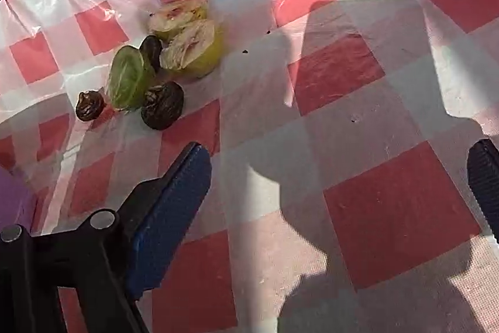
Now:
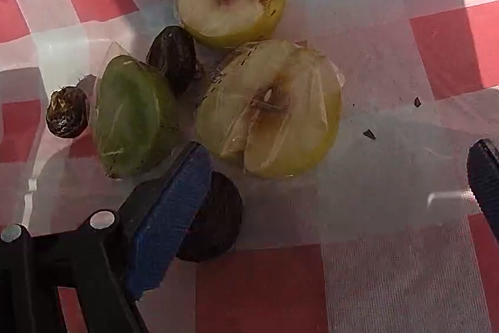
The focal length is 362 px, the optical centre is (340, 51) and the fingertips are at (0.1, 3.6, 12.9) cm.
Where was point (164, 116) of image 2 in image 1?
[146, 67]
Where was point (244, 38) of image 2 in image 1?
[186, 30]
